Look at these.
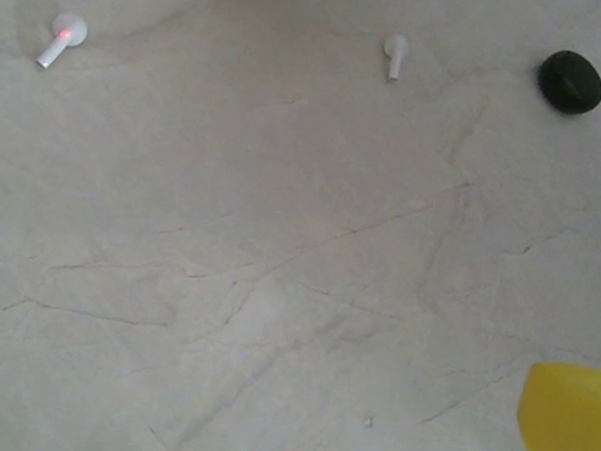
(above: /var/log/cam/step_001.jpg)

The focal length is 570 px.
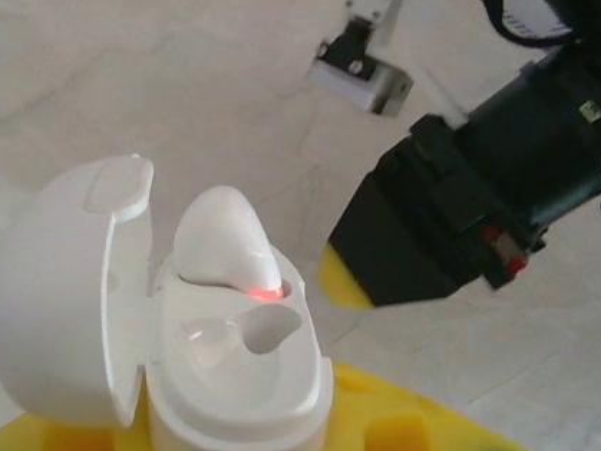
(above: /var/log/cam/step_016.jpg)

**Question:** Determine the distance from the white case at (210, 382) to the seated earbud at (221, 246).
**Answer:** Roughly 0.020m

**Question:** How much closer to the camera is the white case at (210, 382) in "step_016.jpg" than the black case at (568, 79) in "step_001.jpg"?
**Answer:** 0.338m

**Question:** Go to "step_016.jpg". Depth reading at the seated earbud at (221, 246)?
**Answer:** Roughly 0.077m

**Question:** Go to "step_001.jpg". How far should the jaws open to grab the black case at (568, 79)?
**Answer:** Roughly 0.049m

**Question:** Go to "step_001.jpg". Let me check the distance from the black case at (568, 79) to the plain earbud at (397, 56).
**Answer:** Roughly 0.144m

